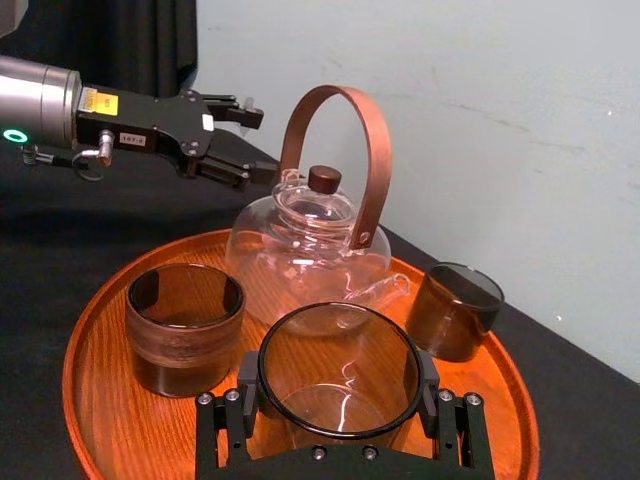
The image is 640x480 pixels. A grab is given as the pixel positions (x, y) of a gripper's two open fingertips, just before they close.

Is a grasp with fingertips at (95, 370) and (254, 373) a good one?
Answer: No

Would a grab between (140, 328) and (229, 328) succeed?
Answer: No

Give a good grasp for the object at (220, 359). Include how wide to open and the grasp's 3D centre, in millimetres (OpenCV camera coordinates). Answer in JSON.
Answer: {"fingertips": [[111, 328], [254, 328]], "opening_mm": 90, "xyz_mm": [-90, 55, 260]}

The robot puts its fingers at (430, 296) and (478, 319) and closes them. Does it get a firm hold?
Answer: No

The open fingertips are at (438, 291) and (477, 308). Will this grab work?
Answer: No

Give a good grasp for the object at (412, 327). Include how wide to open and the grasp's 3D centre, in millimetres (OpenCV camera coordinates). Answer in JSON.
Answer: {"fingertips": [[406, 289], [501, 335]], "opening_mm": 89, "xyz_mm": [115, 58, 347]}

